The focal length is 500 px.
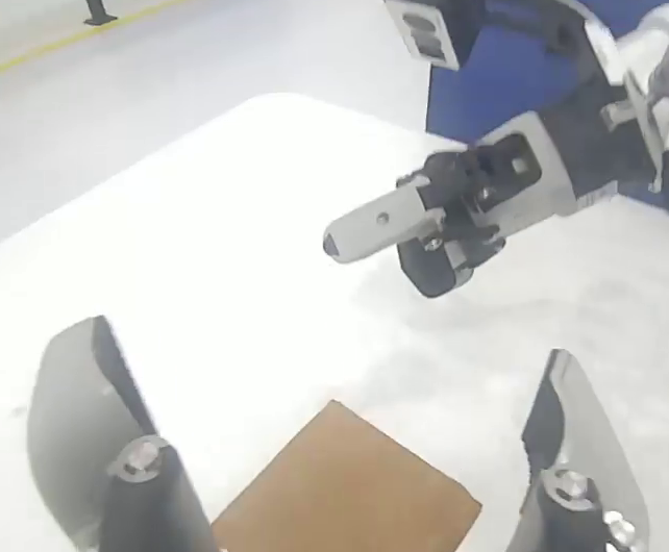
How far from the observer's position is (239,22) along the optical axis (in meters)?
3.004

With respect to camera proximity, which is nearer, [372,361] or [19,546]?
[19,546]

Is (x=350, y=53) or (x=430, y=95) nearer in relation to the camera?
(x=430, y=95)

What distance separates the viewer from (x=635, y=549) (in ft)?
0.232

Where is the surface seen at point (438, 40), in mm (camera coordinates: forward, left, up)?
(275, -54, 122)

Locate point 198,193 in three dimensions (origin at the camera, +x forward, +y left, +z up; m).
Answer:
(0.513, 0.134, 0.080)

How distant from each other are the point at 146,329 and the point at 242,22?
301.4 cm

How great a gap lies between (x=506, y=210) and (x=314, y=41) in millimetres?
2775

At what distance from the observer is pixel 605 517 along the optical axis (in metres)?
0.077

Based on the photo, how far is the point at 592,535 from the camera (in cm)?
7.3

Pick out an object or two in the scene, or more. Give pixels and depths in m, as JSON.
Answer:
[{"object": "carton", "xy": [346, 532], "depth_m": 0.183}]

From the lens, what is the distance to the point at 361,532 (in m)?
0.183

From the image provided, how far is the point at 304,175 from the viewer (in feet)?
1.742

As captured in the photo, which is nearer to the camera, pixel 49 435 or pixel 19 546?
pixel 49 435

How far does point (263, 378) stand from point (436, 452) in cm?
12.8

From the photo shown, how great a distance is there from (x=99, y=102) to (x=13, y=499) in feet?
7.991

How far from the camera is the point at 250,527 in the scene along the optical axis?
0.617ft

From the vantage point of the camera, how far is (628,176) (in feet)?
0.767
